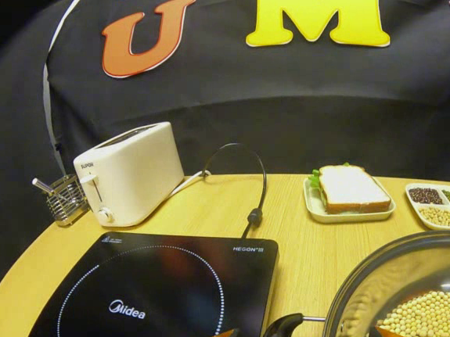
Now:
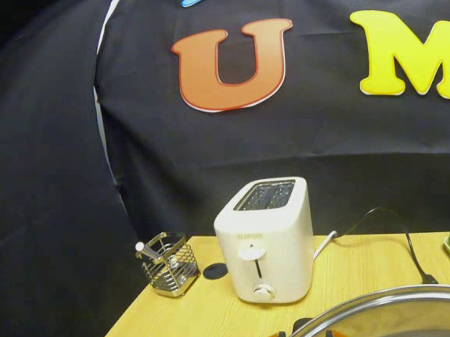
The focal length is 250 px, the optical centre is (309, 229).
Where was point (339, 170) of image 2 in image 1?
[223, 116]
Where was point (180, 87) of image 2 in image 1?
[102, 61]
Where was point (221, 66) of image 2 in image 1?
[134, 41]
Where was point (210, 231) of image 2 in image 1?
hidden
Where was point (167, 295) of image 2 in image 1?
[60, 225]
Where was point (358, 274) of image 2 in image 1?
[198, 208]
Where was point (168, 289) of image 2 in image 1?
[59, 219]
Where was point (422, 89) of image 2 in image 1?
[311, 36]
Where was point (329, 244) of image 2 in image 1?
[197, 182]
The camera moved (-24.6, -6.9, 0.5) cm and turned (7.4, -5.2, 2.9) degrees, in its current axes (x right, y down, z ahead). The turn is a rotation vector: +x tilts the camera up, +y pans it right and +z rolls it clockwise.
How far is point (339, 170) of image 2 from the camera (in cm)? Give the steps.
In image 1: (223, 116)
Lens distortion: too large to triangulate
Estimated depth ~ 55.6 cm
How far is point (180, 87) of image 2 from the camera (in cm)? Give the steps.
In image 1: (102, 61)
Lens distortion: too large to triangulate
Estimated depth ~ 44.5 cm
